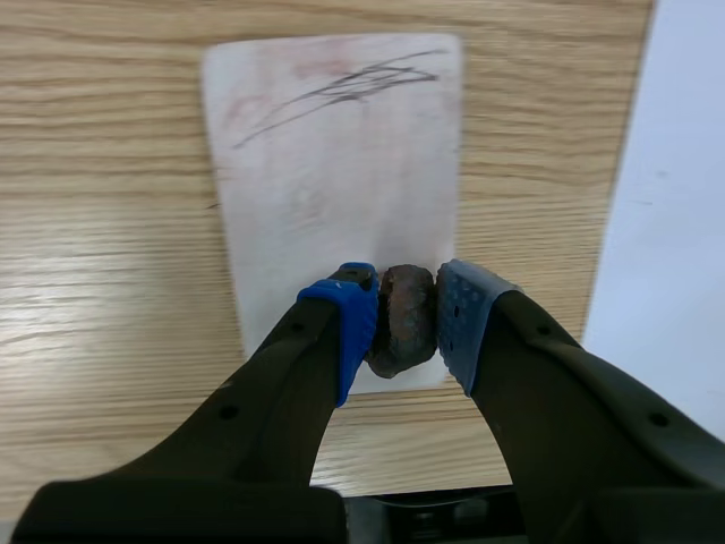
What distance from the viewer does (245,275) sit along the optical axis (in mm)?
113

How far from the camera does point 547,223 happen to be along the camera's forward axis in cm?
13.0

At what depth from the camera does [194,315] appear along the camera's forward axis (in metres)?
0.133

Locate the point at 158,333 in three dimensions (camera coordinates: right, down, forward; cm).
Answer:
(-6.3, 1.6, 13.4)

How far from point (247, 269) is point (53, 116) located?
6.0cm

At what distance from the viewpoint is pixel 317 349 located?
3.88 inches

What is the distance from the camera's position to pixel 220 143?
0.100 m

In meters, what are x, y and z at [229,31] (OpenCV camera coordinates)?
(-0.032, -0.058, 0.103)

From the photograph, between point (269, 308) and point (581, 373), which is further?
point (269, 308)

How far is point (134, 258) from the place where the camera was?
12.4cm

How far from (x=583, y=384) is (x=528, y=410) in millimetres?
18

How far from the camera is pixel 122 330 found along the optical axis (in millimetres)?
133

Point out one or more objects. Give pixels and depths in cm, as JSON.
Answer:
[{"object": "tabletop", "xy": [103, 227], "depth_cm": 12.0}, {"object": "mineral", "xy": [399, 331], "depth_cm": 13.0}, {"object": "streak plate", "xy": [341, 193], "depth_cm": 10.7}]

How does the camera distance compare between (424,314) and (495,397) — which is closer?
(495,397)

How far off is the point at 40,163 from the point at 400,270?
0.096 metres

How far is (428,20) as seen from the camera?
0.348 feet

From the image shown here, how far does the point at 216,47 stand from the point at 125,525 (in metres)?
0.089

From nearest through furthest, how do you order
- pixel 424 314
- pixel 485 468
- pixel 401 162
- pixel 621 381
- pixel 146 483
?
pixel 146 483 < pixel 621 381 < pixel 401 162 < pixel 424 314 < pixel 485 468
